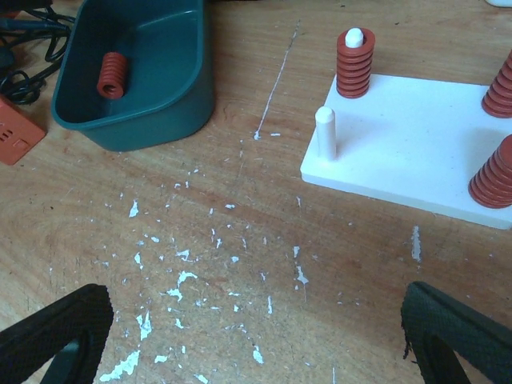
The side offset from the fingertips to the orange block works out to 29 cm to the left.
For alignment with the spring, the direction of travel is left.
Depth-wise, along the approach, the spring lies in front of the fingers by 32 cm.
